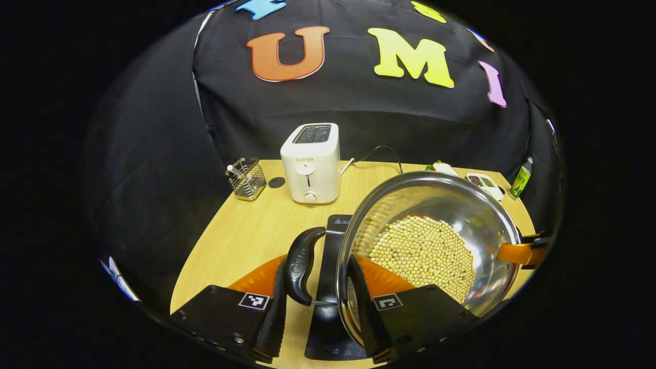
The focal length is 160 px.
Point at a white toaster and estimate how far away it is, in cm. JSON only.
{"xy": [310, 146], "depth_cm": 30.8}
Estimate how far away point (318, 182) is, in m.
0.341
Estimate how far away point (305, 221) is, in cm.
34.7
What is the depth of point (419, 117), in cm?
47.7
